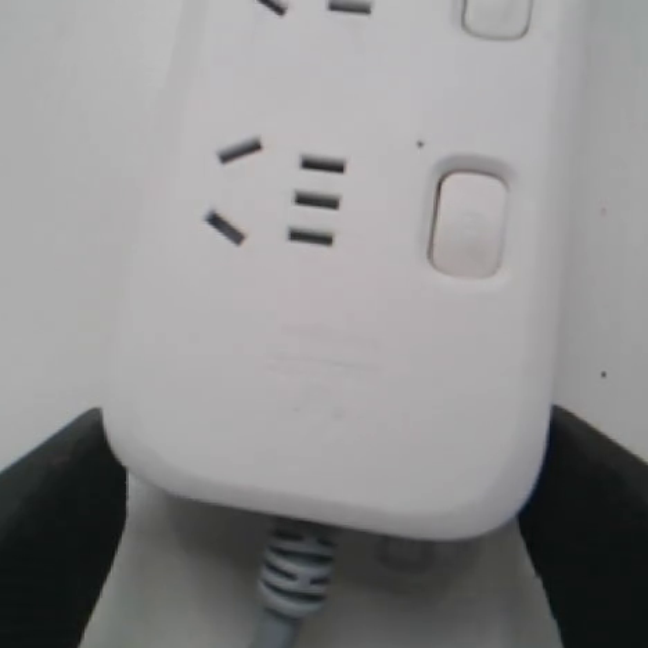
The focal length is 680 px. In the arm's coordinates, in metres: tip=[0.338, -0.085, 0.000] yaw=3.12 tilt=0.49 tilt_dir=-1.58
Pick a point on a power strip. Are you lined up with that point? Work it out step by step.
Power strip: at (335, 345)
Where the gripper would land: (328, 483)
Error right in the image ≈ 0.002 m
Error up in the image ≈ 0.023 m
Image right, in the arm's axes = (cos(yaw), sin(yaw)) = (cos(3.12), sin(3.12)) = (-1.000, 0.022)
Image up, in the arm's axes = (-sin(yaw), cos(yaw)) = (-0.022, -1.000)
Move = error right · image right + error up · image up = 0.002 · (-1.000, 0.022) + 0.023 · (-0.022, -1.000) = (-0.003, -0.023) m
New position = tip + move = (0.338, -0.085) + (-0.003, -0.023) = (0.335, -0.108) m
Length of the move = √((-0.003)² + (-0.023)²) = 0.023 m
Lined up (within 0.02 m)? 0.023 ≥ 0.02, so no
